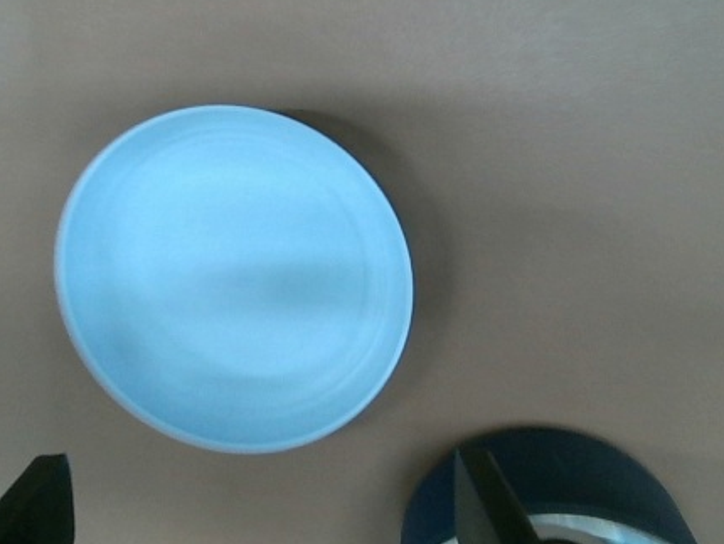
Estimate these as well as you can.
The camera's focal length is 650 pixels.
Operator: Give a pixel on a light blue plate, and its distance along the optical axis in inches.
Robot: 234,277, 14.8 inches
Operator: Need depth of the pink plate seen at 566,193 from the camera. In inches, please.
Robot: No pink plate in this image
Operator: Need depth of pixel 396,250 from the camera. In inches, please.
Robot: 13.8
